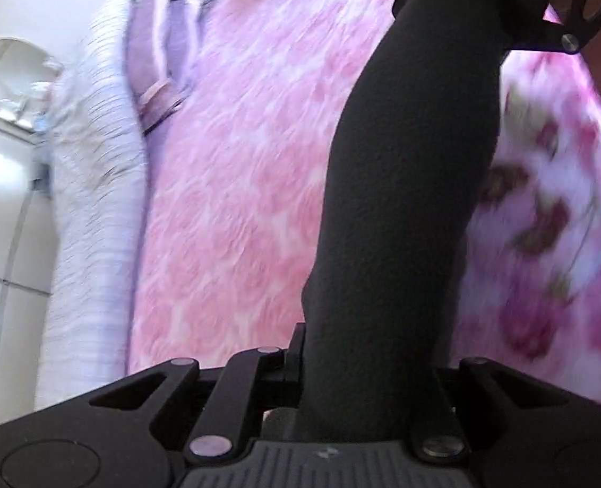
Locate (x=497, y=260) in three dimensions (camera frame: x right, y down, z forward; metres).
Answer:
(0.164, 0.014, 0.304)

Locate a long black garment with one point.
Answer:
(414, 163)

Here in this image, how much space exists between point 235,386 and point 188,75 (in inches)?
41.96

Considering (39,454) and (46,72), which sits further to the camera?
(46,72)

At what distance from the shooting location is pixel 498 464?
5.2cm

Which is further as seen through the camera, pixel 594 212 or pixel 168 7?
pixel 168 7

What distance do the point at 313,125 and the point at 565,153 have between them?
0.35 meters

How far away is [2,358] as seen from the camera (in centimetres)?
159.5

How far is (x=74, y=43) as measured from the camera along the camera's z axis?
1.37 m

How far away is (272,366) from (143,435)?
46 millimetres

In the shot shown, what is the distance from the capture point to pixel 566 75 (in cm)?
28.4

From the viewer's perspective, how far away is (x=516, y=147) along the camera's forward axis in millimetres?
311

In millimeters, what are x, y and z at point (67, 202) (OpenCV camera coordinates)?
(-795, -141, 1184)

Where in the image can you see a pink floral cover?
(249, 175)

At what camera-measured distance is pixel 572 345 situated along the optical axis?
0.24 metres

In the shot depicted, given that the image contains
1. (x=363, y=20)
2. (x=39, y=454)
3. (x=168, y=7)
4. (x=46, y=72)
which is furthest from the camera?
(x=46, y=72)

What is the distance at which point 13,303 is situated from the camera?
171.4cm

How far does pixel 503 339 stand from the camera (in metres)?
0.28

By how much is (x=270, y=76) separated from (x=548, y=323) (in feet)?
2.06

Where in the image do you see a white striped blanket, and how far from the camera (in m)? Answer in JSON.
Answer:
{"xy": [89, 195], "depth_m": 1.040}
